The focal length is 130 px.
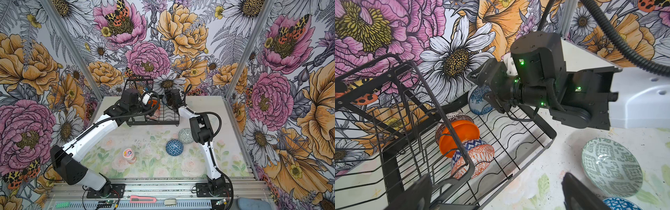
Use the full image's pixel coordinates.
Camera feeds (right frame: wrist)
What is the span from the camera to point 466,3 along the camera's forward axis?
0.367 meters

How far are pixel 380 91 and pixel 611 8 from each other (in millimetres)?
838

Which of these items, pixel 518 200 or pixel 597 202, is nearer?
pixel 597 202

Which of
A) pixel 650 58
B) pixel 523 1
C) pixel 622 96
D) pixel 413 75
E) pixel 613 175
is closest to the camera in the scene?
pixel 622 96

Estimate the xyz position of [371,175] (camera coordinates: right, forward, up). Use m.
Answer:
(-0.411, 0.400, -0.207)

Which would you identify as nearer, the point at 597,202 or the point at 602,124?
the point at 597,202

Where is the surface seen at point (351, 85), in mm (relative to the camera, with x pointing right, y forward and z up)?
(-372, 315, 45)

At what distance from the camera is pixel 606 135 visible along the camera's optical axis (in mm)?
404

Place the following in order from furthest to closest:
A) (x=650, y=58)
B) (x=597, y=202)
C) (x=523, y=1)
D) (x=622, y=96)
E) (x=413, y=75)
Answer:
1. (x=650, y=58)
2. (x=523, y=1)
3. (x=413, y=75)
4. (x=622, y=96)
5. (x=597, y=202)

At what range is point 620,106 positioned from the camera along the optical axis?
0.526ft

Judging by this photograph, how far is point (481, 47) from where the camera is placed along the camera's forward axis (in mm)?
481

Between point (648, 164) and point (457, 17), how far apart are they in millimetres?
625

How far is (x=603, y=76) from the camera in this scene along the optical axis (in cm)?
19.1

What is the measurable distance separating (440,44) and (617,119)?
0.431m

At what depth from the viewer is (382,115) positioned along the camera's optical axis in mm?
401

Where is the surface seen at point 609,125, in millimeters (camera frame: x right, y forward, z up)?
(140, 182, -26)

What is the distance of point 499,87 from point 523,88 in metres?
0.057

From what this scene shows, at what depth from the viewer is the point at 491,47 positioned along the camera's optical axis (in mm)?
509

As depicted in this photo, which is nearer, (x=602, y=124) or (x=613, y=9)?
(x=602, y=124)

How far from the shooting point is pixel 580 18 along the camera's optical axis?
2.065 ft

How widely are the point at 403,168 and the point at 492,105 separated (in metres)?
0.348

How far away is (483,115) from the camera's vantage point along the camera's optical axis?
45.3 centimetres

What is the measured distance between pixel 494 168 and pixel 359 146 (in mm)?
445
